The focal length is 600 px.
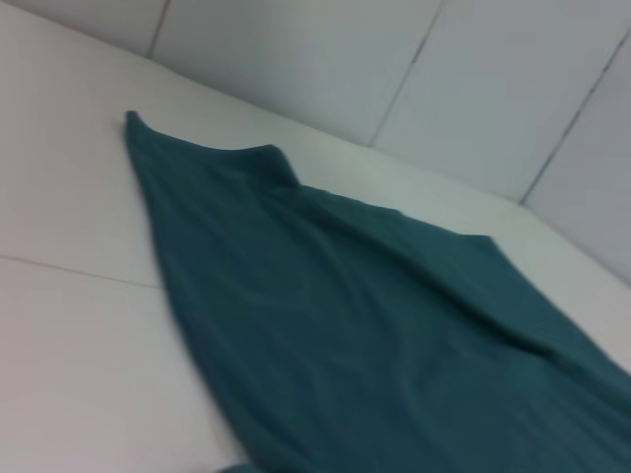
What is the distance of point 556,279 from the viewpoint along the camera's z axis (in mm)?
840

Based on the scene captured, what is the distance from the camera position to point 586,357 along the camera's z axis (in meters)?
0.59

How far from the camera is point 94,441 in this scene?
25.2cm

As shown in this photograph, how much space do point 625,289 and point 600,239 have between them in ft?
0.41

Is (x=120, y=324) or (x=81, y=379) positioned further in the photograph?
(x=120, y=324)

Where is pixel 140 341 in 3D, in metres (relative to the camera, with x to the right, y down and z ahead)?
(-0.089, 0.054, 0.320)

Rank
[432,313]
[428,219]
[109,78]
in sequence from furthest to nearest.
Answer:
[428,219], [109,78], [432,313]

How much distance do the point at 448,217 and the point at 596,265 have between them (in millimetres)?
358

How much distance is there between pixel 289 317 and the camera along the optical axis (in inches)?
15.91

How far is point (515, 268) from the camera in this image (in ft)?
2.48

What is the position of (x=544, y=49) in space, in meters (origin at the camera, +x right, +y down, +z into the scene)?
(0.416, -0.338, 1.072)

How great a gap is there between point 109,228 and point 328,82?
63.0 centimetres

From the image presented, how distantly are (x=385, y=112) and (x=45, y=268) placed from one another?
0.78 metres

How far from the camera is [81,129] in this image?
533 millimetres

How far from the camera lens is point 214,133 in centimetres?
70.4

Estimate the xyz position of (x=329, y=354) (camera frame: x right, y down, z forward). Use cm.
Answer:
(1.3, 7.4, 38.8)

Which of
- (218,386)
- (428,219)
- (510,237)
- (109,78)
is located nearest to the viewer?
(218,386)

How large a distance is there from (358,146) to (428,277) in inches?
19.05

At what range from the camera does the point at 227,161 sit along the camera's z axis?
1.970 feet

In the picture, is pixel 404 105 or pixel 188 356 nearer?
pixel 188 356

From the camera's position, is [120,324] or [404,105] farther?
[404,105]

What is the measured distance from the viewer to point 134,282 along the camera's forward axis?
36.5cm

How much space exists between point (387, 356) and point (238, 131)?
428 millimetres
